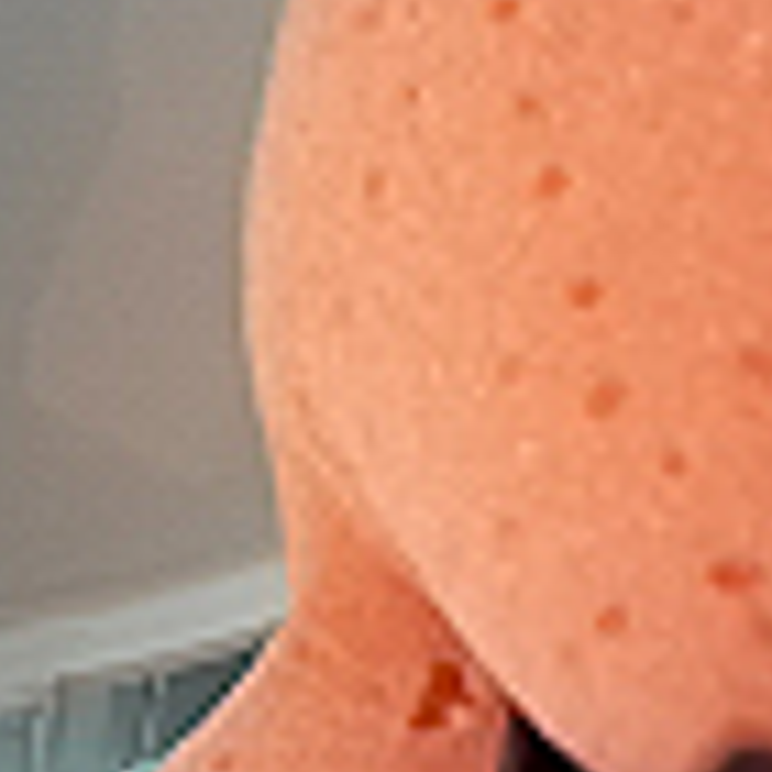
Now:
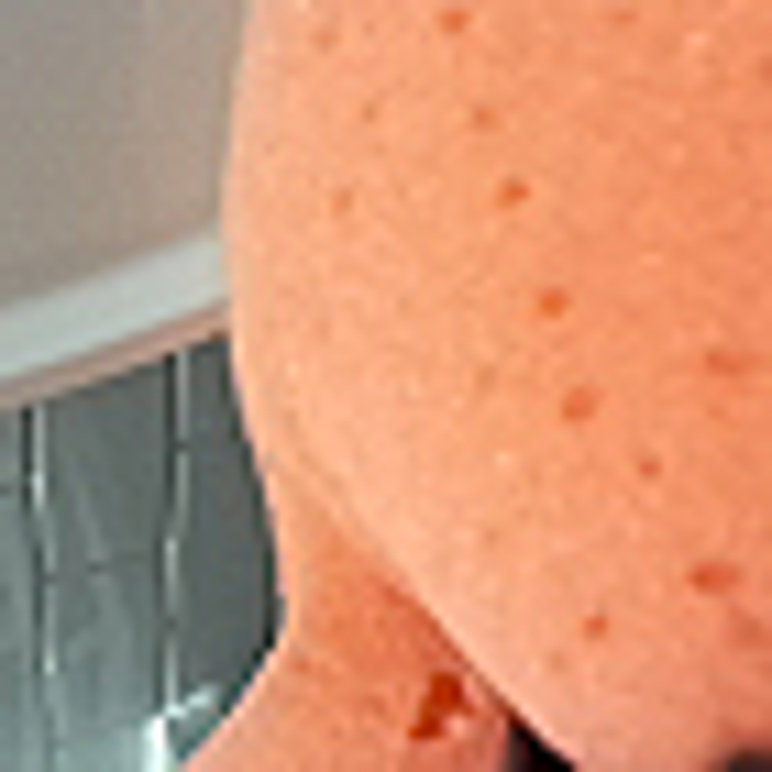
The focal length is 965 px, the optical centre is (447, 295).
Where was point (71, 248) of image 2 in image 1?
[254, 534]
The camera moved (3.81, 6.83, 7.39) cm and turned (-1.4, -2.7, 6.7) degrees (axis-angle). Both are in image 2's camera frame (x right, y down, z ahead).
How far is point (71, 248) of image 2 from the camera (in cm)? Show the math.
Match in image 1: (254, 534)
Lens distortion: small
Without the rotation = (254, 534) rotated by (1.4, 2.7, -6.7) degrees = (329, 525)
Disparity in y = 525 - 248 = 277 px
Pixels from centre = 525 - 295 = 230 px
Depth = (focal length * move down - pixels from centre * move ahead) / disparity = (965 * 6.83 - 230 * 7.39) / 277 = (6590.95 - 1699.7) / 277 = 4891.25 / 277 = 17.7 cm
